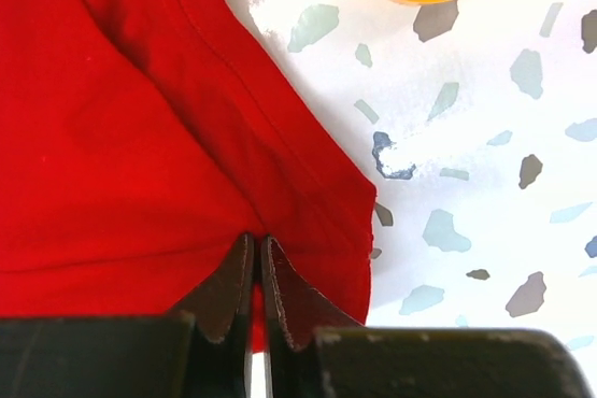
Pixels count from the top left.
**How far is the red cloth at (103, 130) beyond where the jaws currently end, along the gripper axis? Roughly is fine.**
4 centimeters

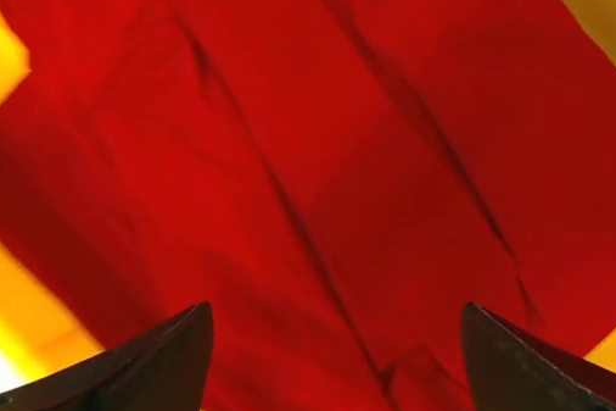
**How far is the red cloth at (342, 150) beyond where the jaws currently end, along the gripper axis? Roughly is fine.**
8 centimeters

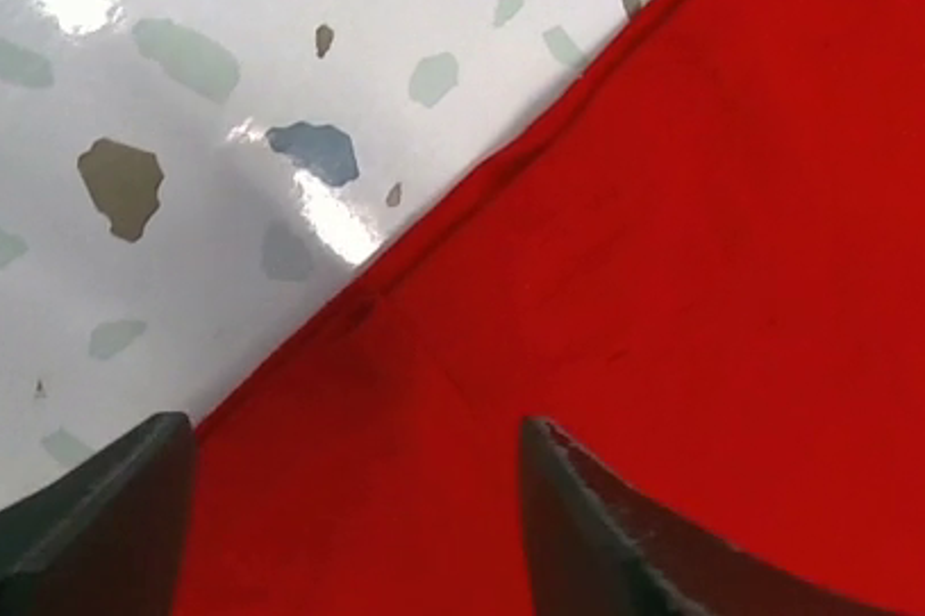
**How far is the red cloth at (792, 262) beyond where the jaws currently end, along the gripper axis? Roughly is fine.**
7 centimeters

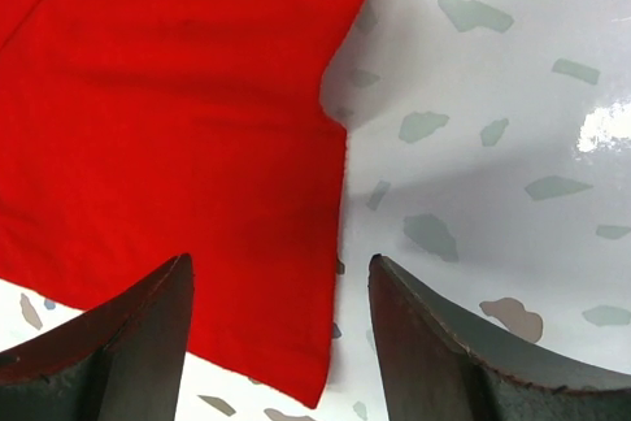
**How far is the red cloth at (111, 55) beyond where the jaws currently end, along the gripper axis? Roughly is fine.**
7 centimeters

